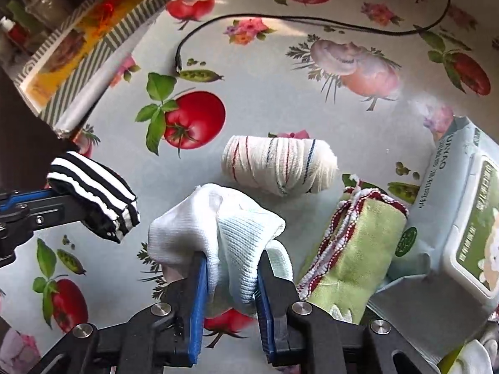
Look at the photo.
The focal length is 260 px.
Prompt: The rolled striped cloth seen at (279,165) width?
Response: 41 millimeters.

Prompt: The folded green towel seen at (354,243) — depth?
Response: 153 millimeters.

Prompt: Length of the straight line joining the rolled striped cloth seen at (279,165) and the striped sock seen at (98,197)?
Response: 119 millimeters.

Prompt: Say how far the white sock seen at (228,230) is from the folded green towel seen at (354,243).
Response: 92 millimeters.

Prompt: How far is the striped sock seen at (98,197) from where the picture was taken?
Response: 145 millimeters.

Prompt: Roughly how long would you say the rolled striped cloth seen at (279,165) is?
Response: 82 millimeters.

